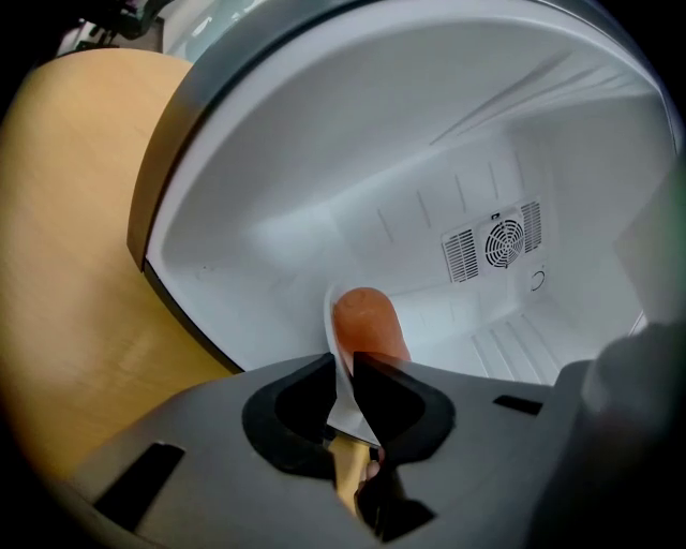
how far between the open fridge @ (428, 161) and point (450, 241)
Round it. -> 0.12m
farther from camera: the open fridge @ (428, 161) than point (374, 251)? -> no
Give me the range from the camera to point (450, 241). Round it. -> 0.22m
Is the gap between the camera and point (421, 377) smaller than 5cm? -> no
